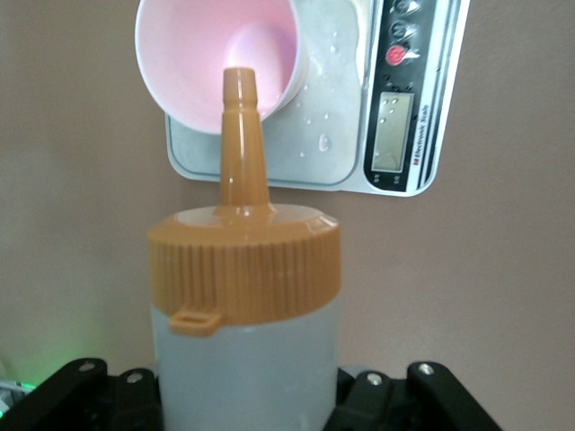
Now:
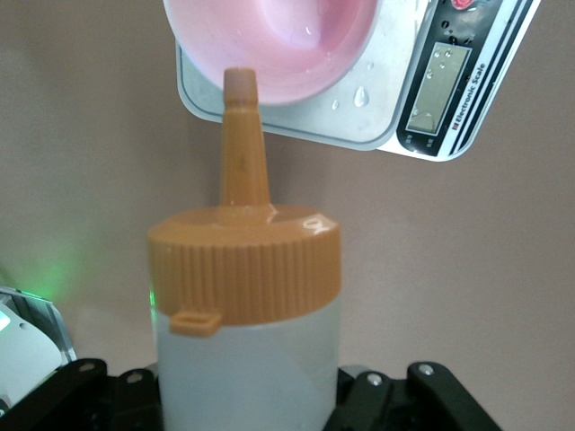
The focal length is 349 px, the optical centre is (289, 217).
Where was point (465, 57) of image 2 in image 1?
[410, 101]
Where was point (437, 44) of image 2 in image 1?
[383, 93]
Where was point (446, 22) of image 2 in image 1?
[386, 76]
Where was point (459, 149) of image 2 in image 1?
[425, 182]
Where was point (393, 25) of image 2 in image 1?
[341, 81]
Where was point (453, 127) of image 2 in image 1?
[414, 163]
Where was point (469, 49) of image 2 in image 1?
[411, 95]
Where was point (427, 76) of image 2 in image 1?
[380, 121]
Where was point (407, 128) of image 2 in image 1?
[373, 168]
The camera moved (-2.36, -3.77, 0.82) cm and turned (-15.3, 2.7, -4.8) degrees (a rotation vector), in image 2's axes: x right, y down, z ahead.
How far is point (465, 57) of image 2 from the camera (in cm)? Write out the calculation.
Match in image 1: (410, 101)
Lens distortion: small
With the camera's turn undone = (410, 101) rotated by (15.3, -2.7, 4.8) degrees = (421, 0)
Disparity in y = 0 - 57 = -57 px
Pixels from centre = 0 - 217 = -217 px
Depth = (focal length × move down - pixels from centre × move ahead) / disparity = (349 × (-3.77) - (-217) × 0.82) / (-57) = (-1315.73 - (-177.94)) / (-57) = -1137.79 / (-57) = 20.0 cm
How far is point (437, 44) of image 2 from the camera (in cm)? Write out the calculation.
Match in image 1: (383, 93)
Lens distortion: small
With the camera's turn undone = (383, 93) rotated by (15.3, -2.7, 4.8) degrees = (393, -14)
Disparity in y = -14 - 44 = -58 px
Pixels from centre = -14 - 217 = -231 px
Depth = (focal length × move down - pixels from centre × move ahead) / disparity = (349 × (-3.77) - (-231) × 0.82) / (-58) = (-1315.73 - (-189.42)) / (-58) = -1126.31 / (-58) = 19.4 cm
